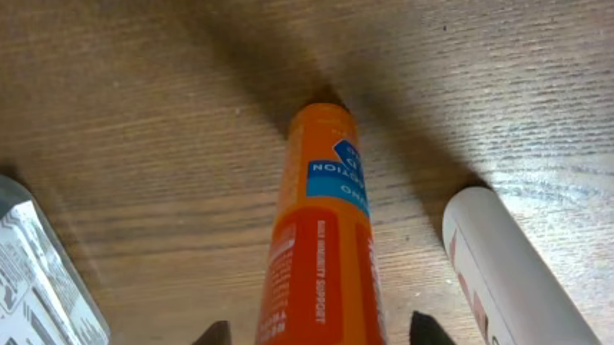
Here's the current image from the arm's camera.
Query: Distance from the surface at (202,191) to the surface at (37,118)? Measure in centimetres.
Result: about 7.2 centimetres
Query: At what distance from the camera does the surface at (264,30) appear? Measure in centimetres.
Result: about 17.0 centimetres
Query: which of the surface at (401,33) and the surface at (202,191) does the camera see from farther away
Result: the surface at (202,191)
